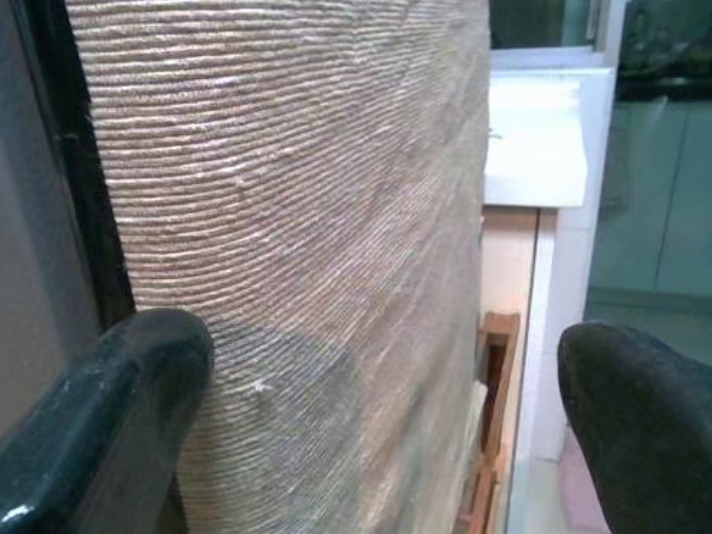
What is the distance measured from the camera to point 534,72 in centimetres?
103.8

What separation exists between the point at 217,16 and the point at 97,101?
2.2cm

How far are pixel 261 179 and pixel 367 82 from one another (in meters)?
0.050

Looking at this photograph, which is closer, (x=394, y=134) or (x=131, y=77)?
(x=131, y=77)

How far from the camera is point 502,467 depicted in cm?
69.8

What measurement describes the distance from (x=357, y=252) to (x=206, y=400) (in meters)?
0.056

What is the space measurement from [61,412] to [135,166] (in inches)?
1.54

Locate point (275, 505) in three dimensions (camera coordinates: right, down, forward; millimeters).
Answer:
(-17, 51, 122)

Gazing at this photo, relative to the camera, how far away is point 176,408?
8.7 cm

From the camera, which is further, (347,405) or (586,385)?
(347,405)

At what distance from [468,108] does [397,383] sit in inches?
5.37

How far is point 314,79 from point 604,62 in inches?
40.87

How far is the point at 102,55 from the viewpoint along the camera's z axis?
80mm

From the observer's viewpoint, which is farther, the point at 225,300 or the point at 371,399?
the point at 371,399

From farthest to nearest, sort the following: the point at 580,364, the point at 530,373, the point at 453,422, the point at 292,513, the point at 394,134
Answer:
the point at 530,373 > the point at 453,422 > the point at 394,134 > the point at 292,513 > the point at 580,364

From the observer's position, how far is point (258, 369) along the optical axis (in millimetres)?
108

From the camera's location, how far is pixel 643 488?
75 millimetres

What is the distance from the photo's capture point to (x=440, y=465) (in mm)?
299

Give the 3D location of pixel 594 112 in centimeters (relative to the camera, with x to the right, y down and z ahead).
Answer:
(40.8, -26.2, 102.5)

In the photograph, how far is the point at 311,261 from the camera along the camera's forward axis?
0.392 ft

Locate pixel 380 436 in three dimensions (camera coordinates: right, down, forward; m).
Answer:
(0.008, 0.054, 0.184)

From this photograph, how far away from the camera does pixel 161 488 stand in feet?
0.275

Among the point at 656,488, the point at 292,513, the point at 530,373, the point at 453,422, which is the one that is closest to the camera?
the point at 656,488
